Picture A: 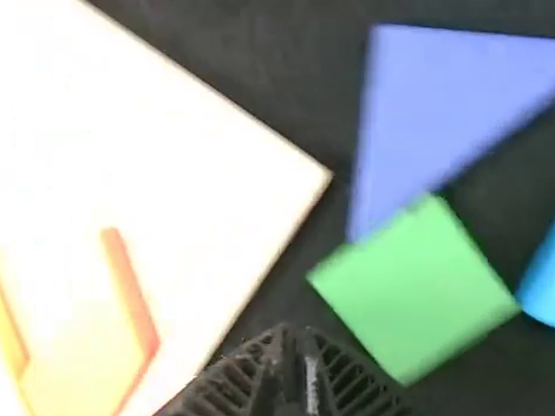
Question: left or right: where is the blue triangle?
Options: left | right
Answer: right

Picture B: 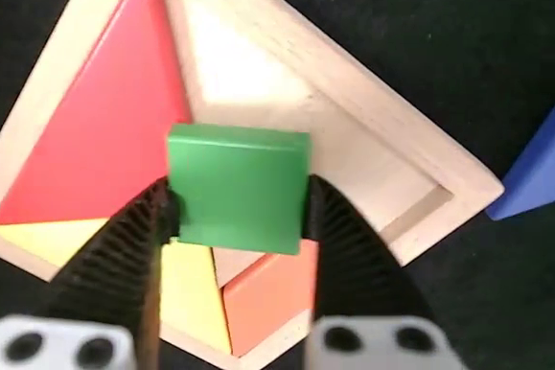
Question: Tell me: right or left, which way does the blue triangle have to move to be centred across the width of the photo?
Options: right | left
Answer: left

